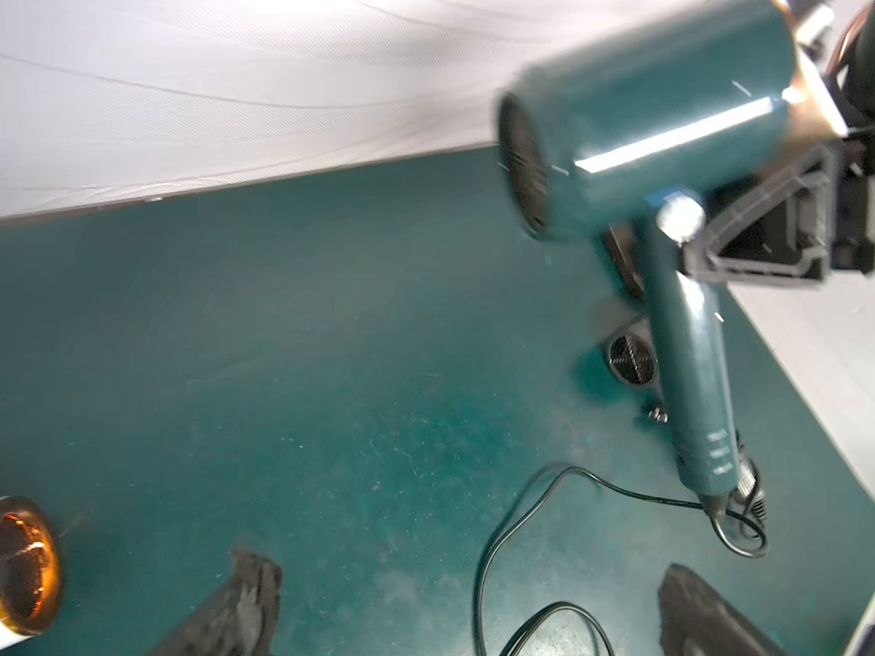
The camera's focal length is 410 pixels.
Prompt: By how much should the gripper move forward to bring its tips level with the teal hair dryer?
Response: About 11.7 cm.

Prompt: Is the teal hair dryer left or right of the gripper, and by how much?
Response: Right by 6.8 cm.

